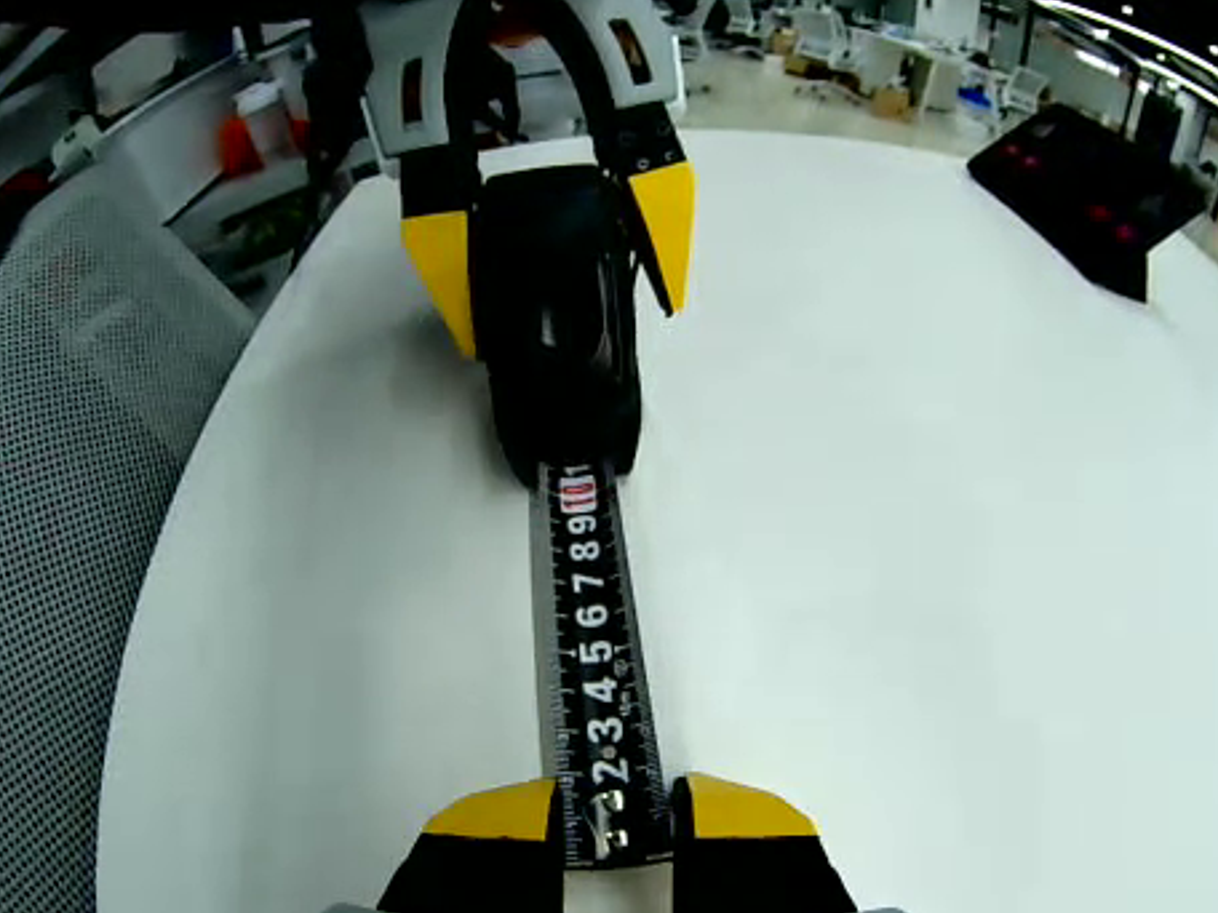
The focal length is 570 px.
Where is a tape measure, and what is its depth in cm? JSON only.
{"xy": [599, 730], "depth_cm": 12.0}
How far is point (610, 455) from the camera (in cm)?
16.8
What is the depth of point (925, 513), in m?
0.169
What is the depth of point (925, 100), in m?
2.783
